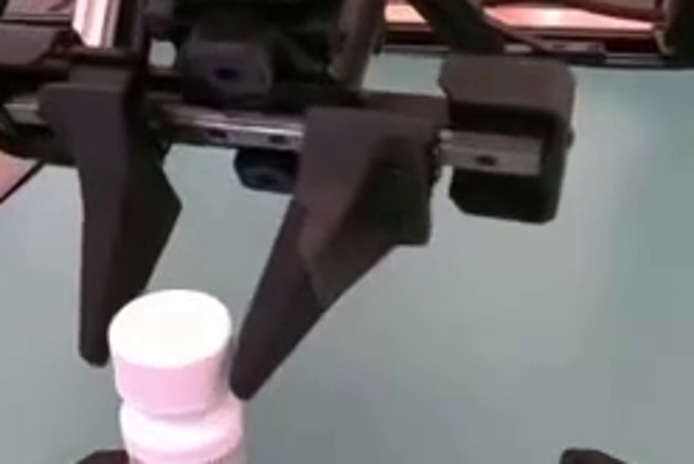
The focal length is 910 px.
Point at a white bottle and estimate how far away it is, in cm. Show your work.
Pixel: (172, 327)
Edge pixels: (123, 423), (243, 407)
Size in the image = √((243 - 123)² + (423 - 407)²) = 121 px
True size ≈ 3.3 cm
Depth = focal length · true size / size in the image = 910 · 3.3 / 121 = 24.8 cm
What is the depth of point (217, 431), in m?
0.248
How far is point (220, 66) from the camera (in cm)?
25.7
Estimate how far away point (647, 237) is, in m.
0.401
